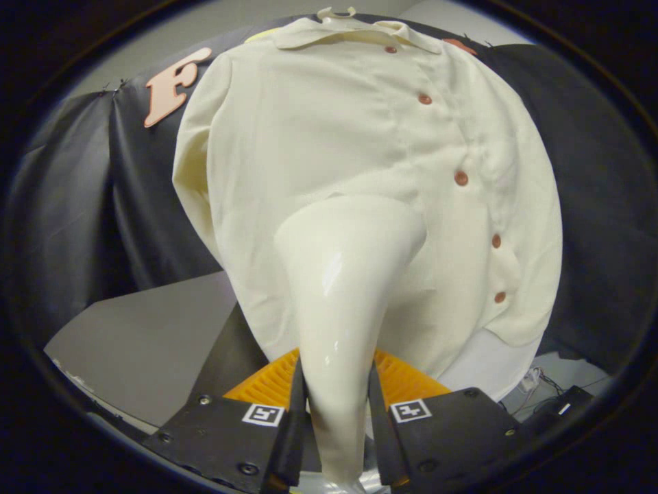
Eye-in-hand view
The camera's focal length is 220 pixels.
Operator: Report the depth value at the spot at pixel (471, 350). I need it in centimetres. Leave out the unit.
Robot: 20.3
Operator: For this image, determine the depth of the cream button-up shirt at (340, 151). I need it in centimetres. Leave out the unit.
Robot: 16.6
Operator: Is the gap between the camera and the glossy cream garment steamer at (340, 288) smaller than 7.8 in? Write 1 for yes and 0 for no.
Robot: 1
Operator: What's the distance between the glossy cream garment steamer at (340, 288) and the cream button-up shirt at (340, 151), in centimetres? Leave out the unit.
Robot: 12.6
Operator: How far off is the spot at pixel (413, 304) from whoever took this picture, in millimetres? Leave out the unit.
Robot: 184
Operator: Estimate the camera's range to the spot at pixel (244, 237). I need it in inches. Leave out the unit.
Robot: 7.0
